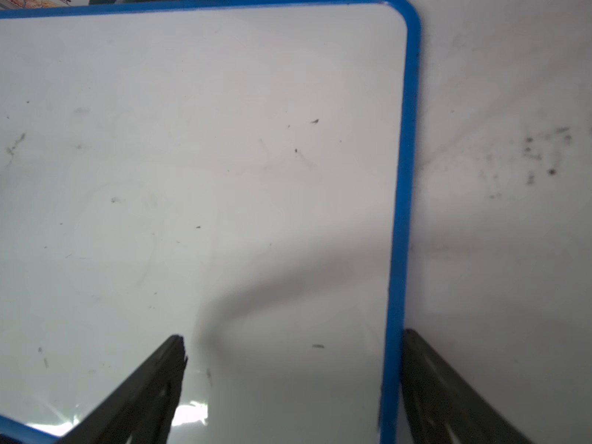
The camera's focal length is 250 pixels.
[INFO] pixel (422, 141) distance from lens: 10.4 cm
[INFO] depth of pixel (122, 133): 12.7 cm
[INFO] pixel (109, 178) observed depth: 12.5 cm
[INFO] true distance pixel (271, 116) to pixel (436, 105): 7.0 cm
[INFO] pixel (120, 406)/pixel (436, 105) closer to camera: Pixel (120, 406)
[INFO] measured distance pixel (216, 393) to pixel (422, 141): 13.1 cm
[INFO] pixel (216, 393) depth: 10.7 cm
[INFO] depth to pixel (271, 116): 11.3 cm
